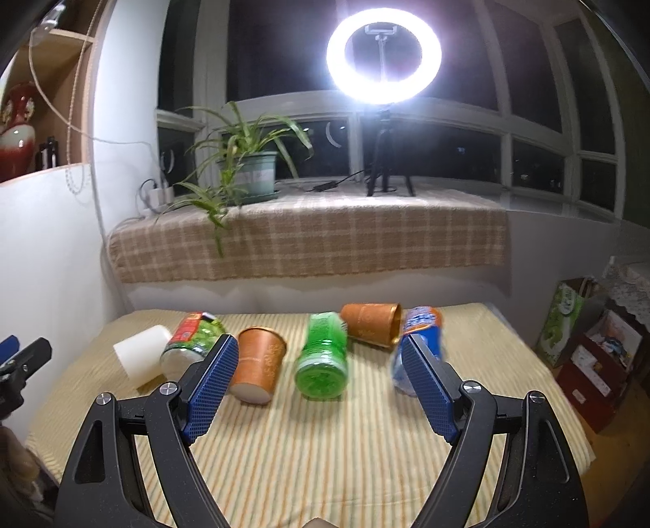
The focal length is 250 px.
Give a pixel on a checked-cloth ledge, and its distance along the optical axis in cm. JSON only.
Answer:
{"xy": [308, 240], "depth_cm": 44.7}

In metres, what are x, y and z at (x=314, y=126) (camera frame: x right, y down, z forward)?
(-0.023, -0.684, 1.045)

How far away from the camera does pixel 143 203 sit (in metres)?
0.609

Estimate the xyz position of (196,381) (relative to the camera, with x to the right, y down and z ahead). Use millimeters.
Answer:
(-44, 40, 76)

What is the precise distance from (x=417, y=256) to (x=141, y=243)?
23.17 inches

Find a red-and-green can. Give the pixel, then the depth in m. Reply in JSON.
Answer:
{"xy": [190, 343], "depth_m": 0.265}

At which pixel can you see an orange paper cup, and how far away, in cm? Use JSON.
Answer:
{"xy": [257, 363], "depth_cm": 27.2}

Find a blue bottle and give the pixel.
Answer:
(422,329)

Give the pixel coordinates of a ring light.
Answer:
(384, 55)

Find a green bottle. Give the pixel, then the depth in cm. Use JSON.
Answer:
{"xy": [322, 358], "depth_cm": 26.6}

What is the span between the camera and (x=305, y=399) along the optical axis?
282mm

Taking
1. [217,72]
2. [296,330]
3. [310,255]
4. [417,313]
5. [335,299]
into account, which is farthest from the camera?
[217,72]

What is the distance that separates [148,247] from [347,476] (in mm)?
554

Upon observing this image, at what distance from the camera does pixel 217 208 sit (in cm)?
38.4

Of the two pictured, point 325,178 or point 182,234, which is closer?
point 182,234

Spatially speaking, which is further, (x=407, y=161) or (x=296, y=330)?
(x=407, y=161)

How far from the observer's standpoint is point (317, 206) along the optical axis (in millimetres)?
434

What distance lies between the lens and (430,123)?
3.342ft

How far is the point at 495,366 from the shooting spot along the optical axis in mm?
282

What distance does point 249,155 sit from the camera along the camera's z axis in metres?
0.494

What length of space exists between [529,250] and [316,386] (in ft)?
1.851

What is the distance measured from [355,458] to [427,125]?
4.400 ft

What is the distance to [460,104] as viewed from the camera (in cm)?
94.7
